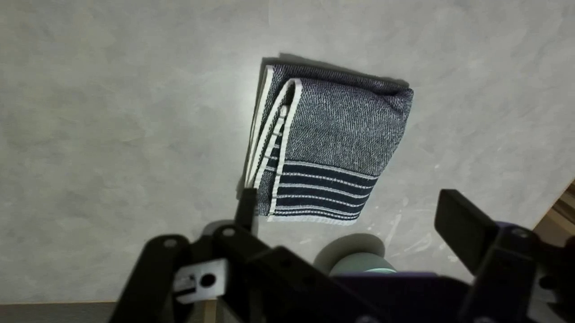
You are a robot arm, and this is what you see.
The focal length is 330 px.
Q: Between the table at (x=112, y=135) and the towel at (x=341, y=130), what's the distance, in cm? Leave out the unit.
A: 31.2
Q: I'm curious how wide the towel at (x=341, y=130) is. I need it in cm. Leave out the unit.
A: 21.3
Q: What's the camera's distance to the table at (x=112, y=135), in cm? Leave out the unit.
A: 44.4
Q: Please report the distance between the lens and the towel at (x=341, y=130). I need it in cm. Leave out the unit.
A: 46.4
